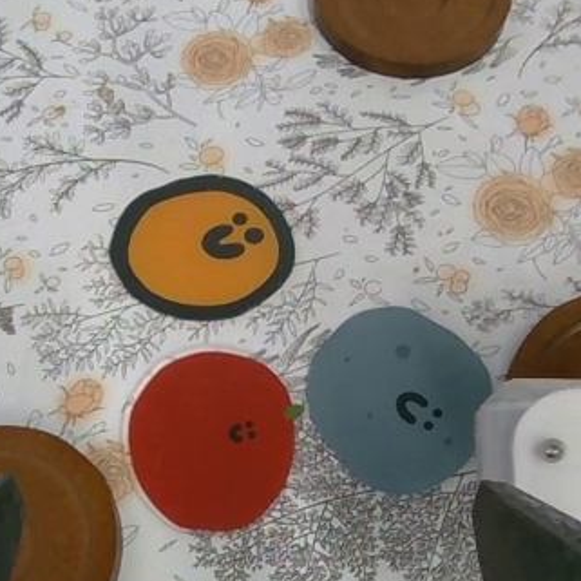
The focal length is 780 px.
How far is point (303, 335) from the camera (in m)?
0.373
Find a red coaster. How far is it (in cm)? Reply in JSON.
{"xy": [210, 420], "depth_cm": 36.0}
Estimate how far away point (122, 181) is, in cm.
40.7
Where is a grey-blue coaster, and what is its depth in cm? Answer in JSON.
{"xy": [397, 388], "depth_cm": 36.1}
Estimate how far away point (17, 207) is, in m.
0.404
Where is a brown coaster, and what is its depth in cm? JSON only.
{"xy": [408, 11], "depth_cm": 43.2}
